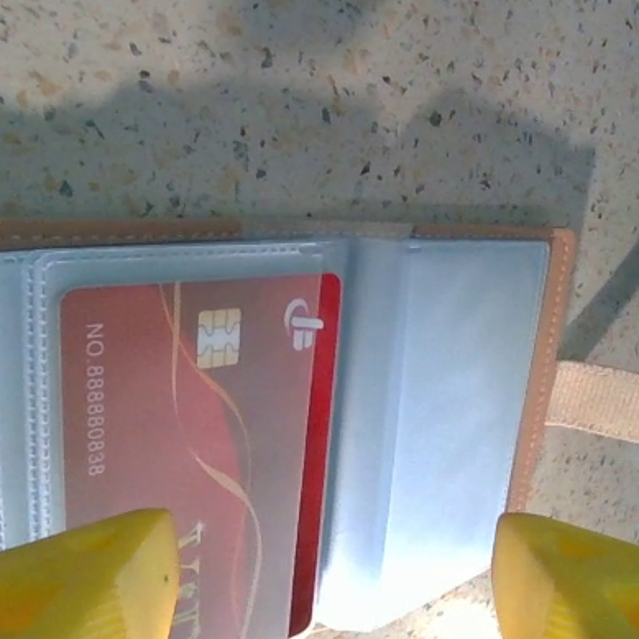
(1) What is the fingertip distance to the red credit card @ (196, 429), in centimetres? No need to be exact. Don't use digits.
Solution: Four centimetres
